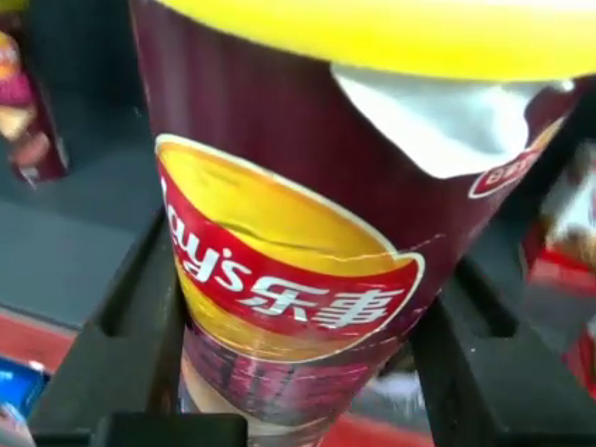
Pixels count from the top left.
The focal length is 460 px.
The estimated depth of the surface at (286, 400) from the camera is ten centimetres.
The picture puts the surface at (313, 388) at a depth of ten centimetres.
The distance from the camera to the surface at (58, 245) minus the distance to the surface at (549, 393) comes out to thirty-eight centimetres.
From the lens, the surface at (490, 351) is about eight centimetres away.
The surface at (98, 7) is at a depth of fifty-two centimetres.
